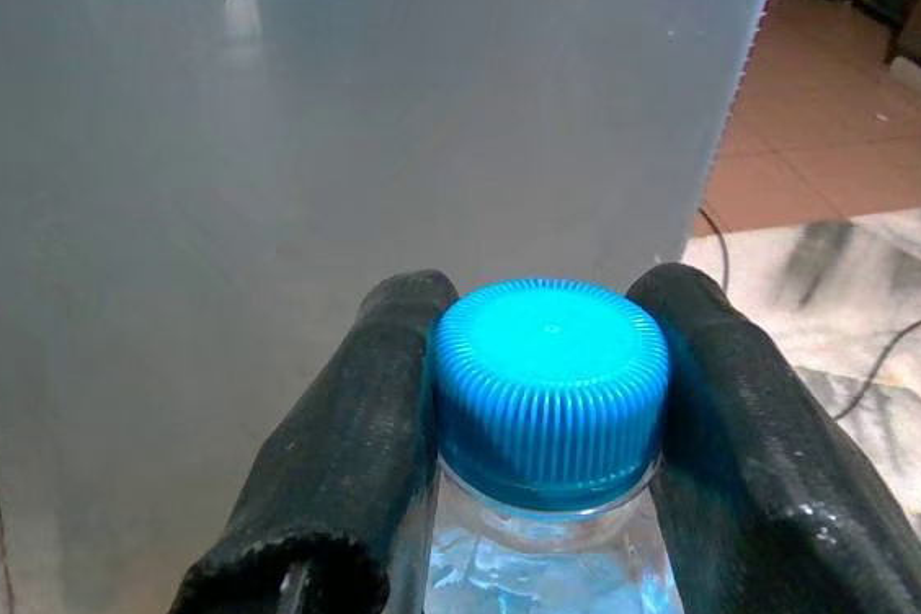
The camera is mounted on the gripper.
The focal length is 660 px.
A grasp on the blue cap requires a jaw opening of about 2.5 cm.
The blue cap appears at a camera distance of 7.3 cm.
